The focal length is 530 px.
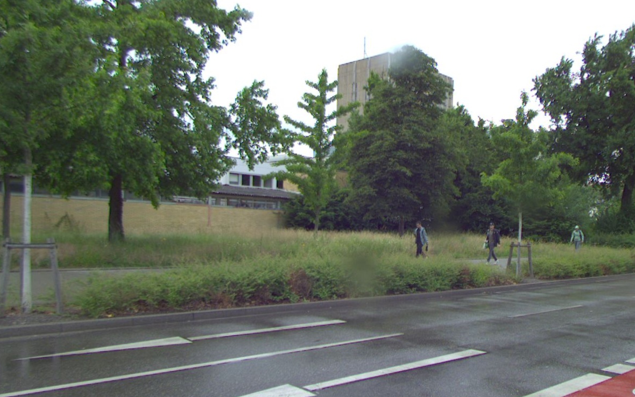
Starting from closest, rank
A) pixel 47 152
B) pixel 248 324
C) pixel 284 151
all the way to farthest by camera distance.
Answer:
pixel 248 324 < pixel 47 152 < pixel 284 151

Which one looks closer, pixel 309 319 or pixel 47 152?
pixel 309 319

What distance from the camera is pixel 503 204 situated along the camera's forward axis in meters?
41.1

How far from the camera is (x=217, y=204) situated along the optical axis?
109ft

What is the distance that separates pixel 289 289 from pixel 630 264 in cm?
1657

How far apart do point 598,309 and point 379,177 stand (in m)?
18.8

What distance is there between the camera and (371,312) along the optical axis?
33.2ft

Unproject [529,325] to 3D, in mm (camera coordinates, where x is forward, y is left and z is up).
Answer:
(8667, -3607, -2071)

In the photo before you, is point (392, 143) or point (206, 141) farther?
point (392, 143)

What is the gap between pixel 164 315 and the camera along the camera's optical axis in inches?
352

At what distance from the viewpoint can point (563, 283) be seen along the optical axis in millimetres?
16655

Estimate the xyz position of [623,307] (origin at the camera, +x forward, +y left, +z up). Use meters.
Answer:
(10.99, -6.69, -2.28)

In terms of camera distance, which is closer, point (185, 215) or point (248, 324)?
point (248, 324)

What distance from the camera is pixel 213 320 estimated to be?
30.7ft

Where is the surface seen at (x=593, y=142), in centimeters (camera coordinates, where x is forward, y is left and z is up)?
(4270, -2286, 450)

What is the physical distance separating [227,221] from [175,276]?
2388cm

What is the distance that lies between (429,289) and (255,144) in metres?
12.3

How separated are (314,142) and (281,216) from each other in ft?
41.9

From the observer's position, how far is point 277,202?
36.4 meters

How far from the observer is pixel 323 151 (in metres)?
25.2

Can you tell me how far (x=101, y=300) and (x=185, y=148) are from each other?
36.5 ft

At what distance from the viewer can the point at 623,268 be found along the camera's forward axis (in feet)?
65.9

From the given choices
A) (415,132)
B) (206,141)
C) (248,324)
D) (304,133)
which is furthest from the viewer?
(415,132)
